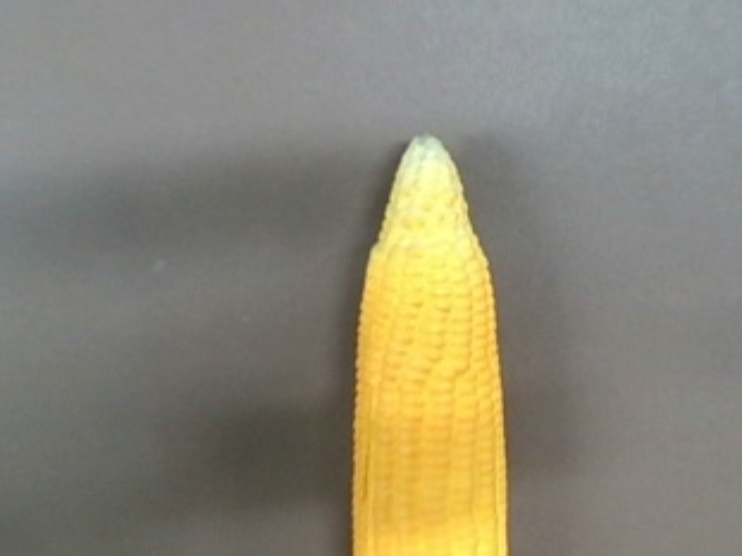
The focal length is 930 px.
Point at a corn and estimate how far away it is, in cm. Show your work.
Pixel: (428, 485)
Edges: (354, 458), (504, 458)
Size in pixels = 504 − 354 = 150 px
Actual size ≈ 4.3 cm
Distance from the camera = focal length × actual size / size in pixels = 930 × 4.3 / 150 = 26.7 cm
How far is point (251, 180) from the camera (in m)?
0.294
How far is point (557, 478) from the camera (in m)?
0.308
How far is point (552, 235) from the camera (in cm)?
29.6
